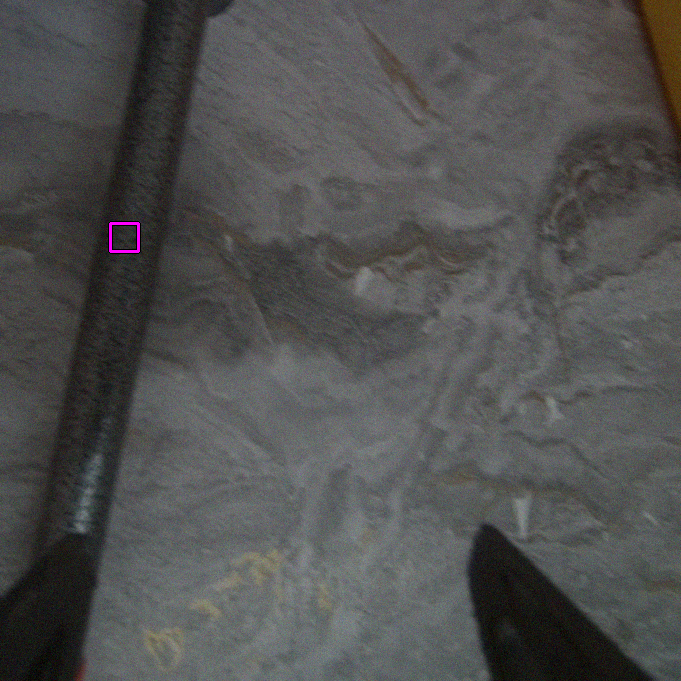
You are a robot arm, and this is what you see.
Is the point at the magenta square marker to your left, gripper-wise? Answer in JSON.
{"answer": true}
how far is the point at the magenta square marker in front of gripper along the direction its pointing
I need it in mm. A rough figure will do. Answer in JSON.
{"answer_mm": 78}
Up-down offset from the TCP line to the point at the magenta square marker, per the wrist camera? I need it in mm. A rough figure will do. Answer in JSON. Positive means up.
{"up_mm": 33}
